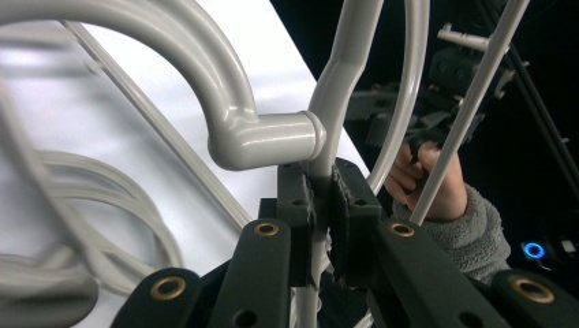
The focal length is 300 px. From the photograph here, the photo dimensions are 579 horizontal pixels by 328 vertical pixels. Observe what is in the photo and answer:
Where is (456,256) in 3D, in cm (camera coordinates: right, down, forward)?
(18.8, 10.3, 33.1)

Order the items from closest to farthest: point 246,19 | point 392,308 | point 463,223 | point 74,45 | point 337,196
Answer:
point 392,308 → point 337,196 → point 74,45 → point 463,223 → point 246,19

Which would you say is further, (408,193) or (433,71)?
(408,193)

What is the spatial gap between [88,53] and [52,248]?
159 millimetres

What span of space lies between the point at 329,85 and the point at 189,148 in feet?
0.726

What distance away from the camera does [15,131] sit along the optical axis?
0.627 feet

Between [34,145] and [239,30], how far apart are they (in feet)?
1.001

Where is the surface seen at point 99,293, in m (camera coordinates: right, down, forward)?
(-0.124, 0.084, 0.191)

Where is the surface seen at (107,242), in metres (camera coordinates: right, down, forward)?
(-0.127, 0.054, 0.205)

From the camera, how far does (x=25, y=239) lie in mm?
175

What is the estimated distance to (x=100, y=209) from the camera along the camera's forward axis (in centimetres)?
21.1

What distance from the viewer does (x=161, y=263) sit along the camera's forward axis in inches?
8.91

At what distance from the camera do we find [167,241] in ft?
0.762

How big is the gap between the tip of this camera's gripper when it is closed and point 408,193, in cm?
25.3

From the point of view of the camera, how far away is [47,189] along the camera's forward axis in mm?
191

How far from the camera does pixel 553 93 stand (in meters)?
1.172

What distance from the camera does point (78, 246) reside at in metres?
0.191

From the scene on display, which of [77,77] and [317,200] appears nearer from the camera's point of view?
[317,200]

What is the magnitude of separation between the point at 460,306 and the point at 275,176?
0.320 metres

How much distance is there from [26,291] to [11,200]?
0.180 feet

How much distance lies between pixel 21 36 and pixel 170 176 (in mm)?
145

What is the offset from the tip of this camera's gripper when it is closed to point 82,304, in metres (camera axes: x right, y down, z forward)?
(-0.138, 0.079, 0.069)

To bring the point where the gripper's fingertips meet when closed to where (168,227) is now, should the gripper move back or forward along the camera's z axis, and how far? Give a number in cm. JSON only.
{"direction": "forward", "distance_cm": 13.1}

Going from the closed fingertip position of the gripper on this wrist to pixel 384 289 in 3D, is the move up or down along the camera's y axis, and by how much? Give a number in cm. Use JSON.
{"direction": "down", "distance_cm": 2.3}

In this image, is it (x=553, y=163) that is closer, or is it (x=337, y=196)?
(x=337, y=196)

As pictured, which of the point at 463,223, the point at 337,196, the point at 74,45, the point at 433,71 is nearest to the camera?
the point at 337,196

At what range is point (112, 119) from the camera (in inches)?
9.51
